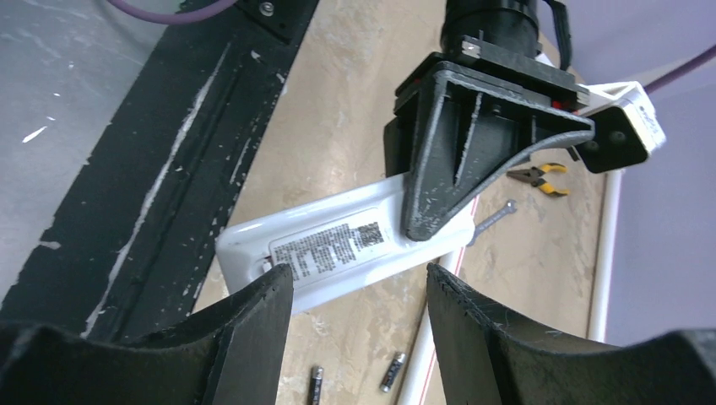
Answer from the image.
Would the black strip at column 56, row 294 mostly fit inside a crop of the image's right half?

No

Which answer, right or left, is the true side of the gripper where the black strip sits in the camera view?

Left

